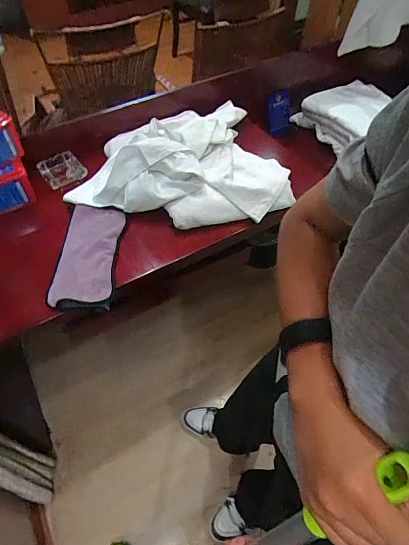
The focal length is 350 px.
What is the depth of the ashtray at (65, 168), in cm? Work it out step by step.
Opposite edges: (44, 179), (81, 162)
Real size: about 11.8 cm
Apparent size = sqrt((81 - 44)^2 + (179 - 162)^2) = 41 px
Distance from the camera = focal length * real size / apparent size = 350 * 11.8 / 41 = 100.7 cm
